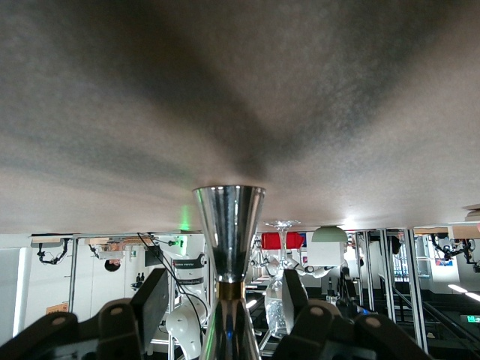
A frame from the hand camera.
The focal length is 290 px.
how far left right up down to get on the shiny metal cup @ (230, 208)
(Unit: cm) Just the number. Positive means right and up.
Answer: 0.4, 5.1
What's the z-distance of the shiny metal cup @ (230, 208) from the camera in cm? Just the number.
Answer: 14.9
